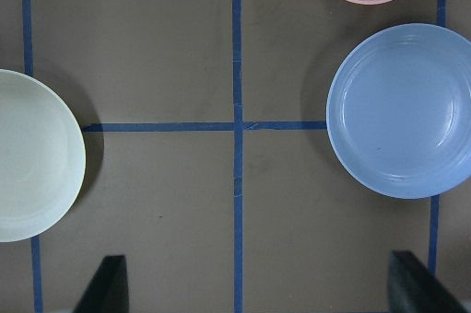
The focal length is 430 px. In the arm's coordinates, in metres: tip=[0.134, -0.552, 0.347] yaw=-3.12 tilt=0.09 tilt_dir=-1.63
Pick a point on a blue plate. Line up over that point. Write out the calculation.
Blue plate: pixel (414, 110)
Spot straight below the gripper: (232, 150)
Offset right in the image ≈ 0.217 m
Offset up in the image ≈ 0.042 m
Image right, in the arm's axes = (cos(yaw), sin(yaw)) = (cos(-3.12), sin(-3.12)) = (-1.000, -0.022)
Image up, in the arm's axes = (-sin(yaw), cos(yaw)) = (0.022, -1.000)
Move = offset right × image right + offset up × image up = 0.217 × (-1.000, -0.022) + 0.042 × (0.022, -1.000) = (-0.216, -0.047) m
Goal = tip + move = (0.134, -0.552) + (-0.216, -0.047) = (-0.082, -0.599) m
Length of the move = √((-0.216)² + (-0.047)²) = 0.221 m
Already lined up (within 0.02 m)? 0.221 ≥ 0.02, so no
